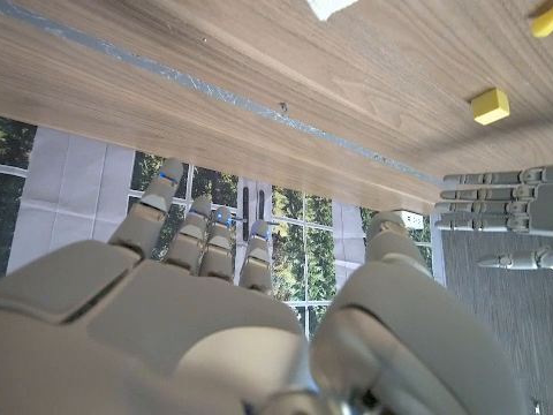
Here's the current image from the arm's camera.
I need to know if the spot at pixel (9, 166) is closer than 90 centimetres to the camera.
A. No
B. Yes
B. Yes
What margin of depth does the spot at pixel (469, 206) have over the spot at pixel (245, 69)?
A. 15.4 centimetres
B. 21.8 centimetres
C. 10.9 centimetres
D. 7.7 centimetres
A. 15.4 centimetres
Report the depth value at the spot at pixel (270, 76).
A. 15.6 centimetres
B. 8.1 centimetres
C. 30.1 centimetres
D. 58.1 centimetres
C. 30.1 centimetres
The spot at pixel (538, 368) is how far from the camera?
A. 92.6 centimetres
B. 154.8 centimetres
C. 432.7 centimetres
D. 258.8 centimetres
B. 154.8 centimetres
Quick one: depth of the spot at pixel (16, 60)?
A. 27.2 centimetres
B. 43.1 centimetres
A. 27.2 centimetres
Give me the range from the camera to the spot at pixel (506, 281).
A. 94.6 centimetres
B. 53.0 centimetres
C. 169.1 centimetres
C. 169.1 centimetres
